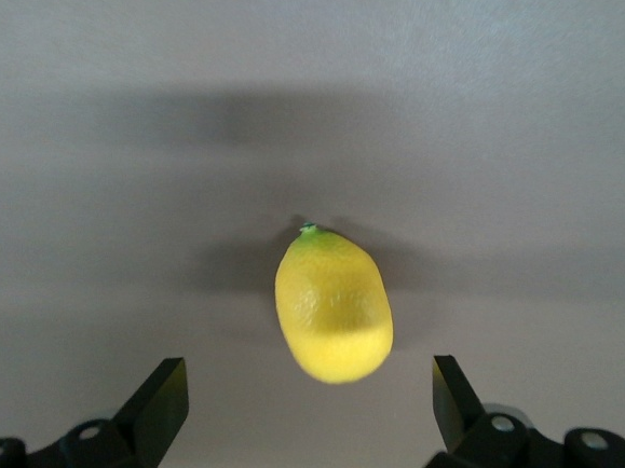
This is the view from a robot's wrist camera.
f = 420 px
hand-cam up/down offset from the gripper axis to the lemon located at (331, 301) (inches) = up by 0.4
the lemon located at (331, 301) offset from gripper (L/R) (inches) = right by 0.3
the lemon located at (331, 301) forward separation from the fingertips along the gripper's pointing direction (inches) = 1.7
